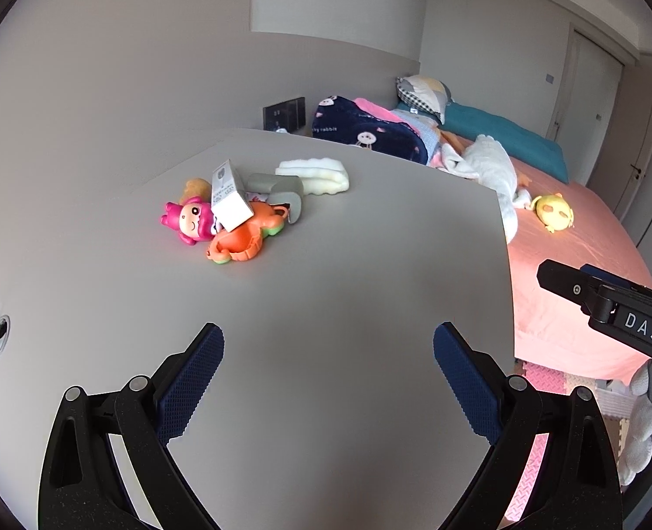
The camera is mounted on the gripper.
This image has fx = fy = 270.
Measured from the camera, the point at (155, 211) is 10.9 inches away.
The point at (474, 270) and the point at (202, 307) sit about 9.7 inches from each other.
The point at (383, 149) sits 22.2 inches from the camera.
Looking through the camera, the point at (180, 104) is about 12.6 inches away.
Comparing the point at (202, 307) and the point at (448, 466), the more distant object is the point at (202, 307).
